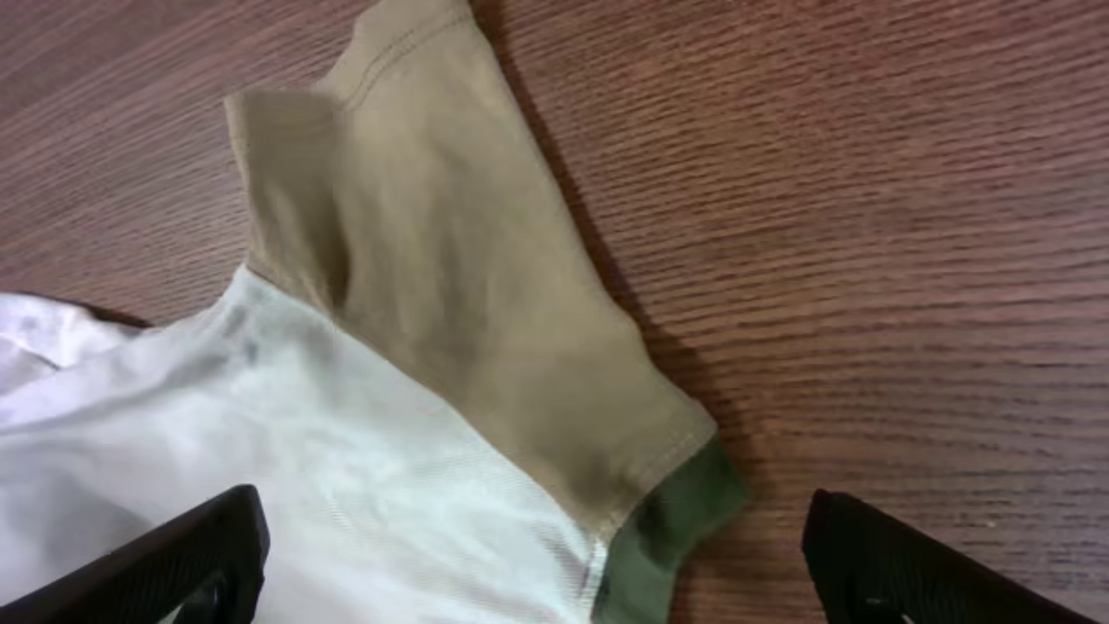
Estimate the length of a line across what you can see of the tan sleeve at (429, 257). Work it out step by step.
Real size ≈ 13.6 cm
Endpoints: (324, 78), (587, 526)
Size in the image = √((587 − 324)² + (526 − 78)²) = 519 px
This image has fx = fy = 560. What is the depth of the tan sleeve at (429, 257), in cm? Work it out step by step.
Depth = focal length × real size / size in the image = 560 × 13.6 / 519 = 14.7 cm
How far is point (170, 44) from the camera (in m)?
0.17
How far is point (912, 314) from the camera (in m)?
0.11
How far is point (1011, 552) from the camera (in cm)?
10.8
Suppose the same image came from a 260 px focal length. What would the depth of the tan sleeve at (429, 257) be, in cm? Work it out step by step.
Depth = focal length × real size / size in the image = 260 × 13.6 / 519 = 6.8 cm
